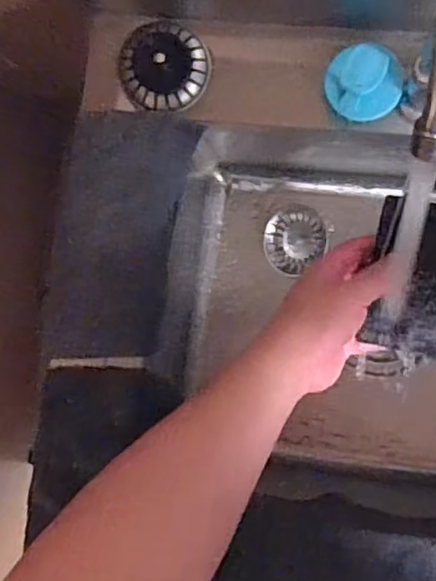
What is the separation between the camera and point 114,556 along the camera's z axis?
0.34 meters

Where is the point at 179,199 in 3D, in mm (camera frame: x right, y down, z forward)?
(-32, -78, 534)

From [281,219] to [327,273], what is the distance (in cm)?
21.6

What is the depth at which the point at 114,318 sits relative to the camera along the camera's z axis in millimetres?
516

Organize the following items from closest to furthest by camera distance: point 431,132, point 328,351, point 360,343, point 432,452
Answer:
1. point 431,132
2. point 328,351
3. point 360,343
4. point 432,452

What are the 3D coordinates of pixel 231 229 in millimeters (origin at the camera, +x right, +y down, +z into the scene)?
(15, -67, 695)

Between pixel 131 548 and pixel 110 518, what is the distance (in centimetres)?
1.9

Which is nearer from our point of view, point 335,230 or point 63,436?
point 63,436

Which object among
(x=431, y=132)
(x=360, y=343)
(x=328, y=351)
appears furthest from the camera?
(x=360, y=343)

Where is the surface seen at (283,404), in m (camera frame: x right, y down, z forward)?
(0.045, 0.077, 0.429)

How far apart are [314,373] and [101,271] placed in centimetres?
18.8

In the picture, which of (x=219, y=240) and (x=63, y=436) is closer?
(x=63, y=436)

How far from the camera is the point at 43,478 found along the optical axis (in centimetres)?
50.5

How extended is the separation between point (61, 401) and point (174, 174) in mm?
201

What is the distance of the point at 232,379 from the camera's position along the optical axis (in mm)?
412

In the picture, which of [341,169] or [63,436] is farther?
[341,169]

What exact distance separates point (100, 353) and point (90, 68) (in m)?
0.23

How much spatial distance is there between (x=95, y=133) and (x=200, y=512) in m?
0.30

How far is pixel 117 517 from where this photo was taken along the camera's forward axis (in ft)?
1.15

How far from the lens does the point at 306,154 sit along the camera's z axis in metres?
0.68

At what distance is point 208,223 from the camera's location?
0.69 meters

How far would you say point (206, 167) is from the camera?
0.67 meters

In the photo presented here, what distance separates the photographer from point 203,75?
50.8 cm
